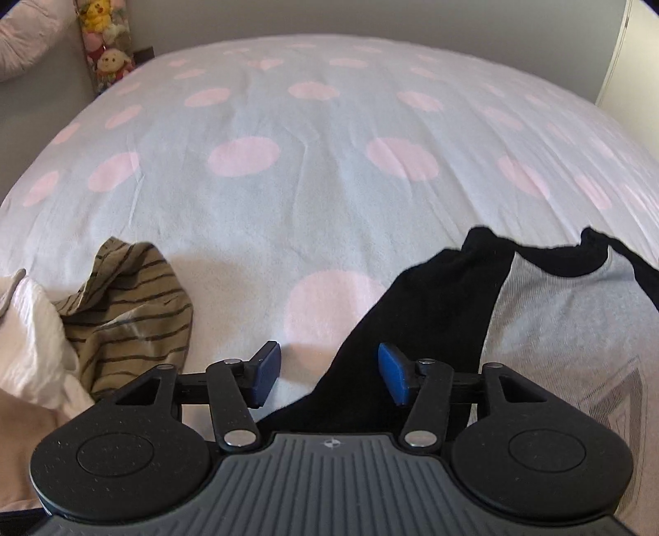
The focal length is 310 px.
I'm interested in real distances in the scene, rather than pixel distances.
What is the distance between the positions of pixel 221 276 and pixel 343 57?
1.734 ft

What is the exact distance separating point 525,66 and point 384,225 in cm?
198.5

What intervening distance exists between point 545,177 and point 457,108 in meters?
0.17

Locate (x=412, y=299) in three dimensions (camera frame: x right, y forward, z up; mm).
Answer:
(46, 173, -13)

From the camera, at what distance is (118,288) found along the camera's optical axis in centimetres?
15.0

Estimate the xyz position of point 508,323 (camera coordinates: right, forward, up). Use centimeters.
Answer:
(11.5, 17.4, -3.1)

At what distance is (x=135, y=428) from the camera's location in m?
0.06

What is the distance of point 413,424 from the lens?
6.6 centimetres

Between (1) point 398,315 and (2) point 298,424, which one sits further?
(1) point 398,315

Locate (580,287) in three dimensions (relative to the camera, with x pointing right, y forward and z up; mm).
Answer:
(210, 195, -9)

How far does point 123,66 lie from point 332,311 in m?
1.79

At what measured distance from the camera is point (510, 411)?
63mm

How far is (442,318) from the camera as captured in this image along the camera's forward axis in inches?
6.51

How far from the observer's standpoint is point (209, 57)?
1.715ft

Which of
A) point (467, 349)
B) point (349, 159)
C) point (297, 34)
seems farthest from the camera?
point (297, 34)

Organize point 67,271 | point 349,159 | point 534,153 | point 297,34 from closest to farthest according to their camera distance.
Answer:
1. point 67,271
2. point 349,159
3. point 534,153
4. point 297,34

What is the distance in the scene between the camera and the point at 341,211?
8.84 inches

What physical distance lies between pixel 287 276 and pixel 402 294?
7.1cm

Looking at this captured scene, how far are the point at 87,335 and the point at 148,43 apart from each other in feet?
6.05

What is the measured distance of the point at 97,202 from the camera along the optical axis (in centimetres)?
22.8

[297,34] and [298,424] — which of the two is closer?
[298,424]

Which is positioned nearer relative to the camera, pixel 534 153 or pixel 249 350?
pixel 249 350

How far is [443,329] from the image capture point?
162 mm
